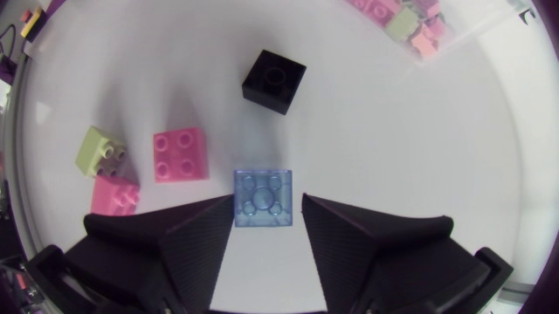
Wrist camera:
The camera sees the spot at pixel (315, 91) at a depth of 14 cm.
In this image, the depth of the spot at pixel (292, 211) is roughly 12 cm.
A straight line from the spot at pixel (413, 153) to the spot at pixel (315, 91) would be 10 cm long.
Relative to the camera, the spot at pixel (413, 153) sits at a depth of 14 cm.
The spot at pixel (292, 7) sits 16 cm from the camera.
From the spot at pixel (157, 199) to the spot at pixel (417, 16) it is 27 cm.
